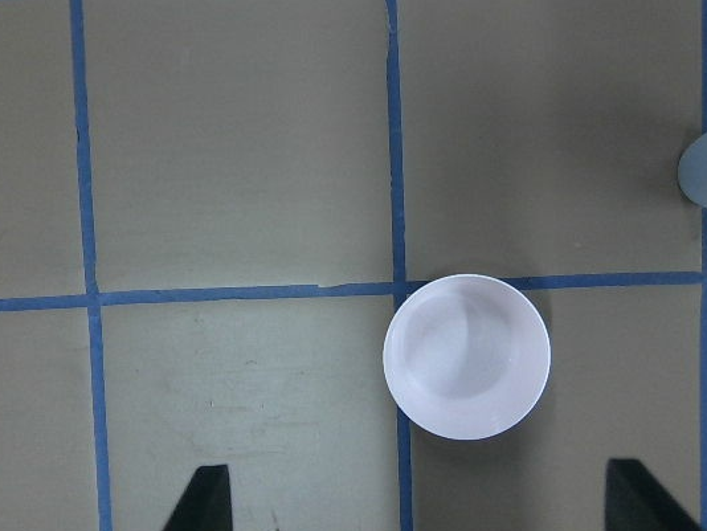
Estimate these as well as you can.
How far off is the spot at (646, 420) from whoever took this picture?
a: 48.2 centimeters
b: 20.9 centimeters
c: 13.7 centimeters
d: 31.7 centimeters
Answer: a: 48.2 centimeters
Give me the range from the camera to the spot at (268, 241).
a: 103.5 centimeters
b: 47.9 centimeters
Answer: b: 47.9 centimeters
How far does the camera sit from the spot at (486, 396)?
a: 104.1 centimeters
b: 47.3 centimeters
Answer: b: 47.3 centimeters
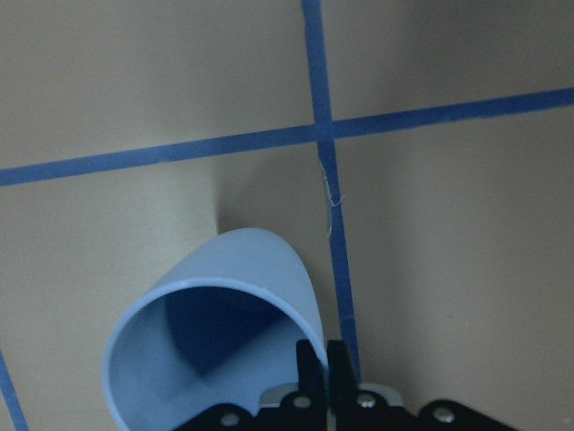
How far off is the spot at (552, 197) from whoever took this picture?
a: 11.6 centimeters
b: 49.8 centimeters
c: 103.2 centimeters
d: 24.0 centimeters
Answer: d: 24.0 centimeters
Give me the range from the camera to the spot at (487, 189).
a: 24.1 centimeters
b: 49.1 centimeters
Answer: a: 24.1 centimeters
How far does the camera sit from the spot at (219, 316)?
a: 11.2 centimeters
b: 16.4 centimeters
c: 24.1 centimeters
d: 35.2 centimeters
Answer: c: 24.1 centimeters
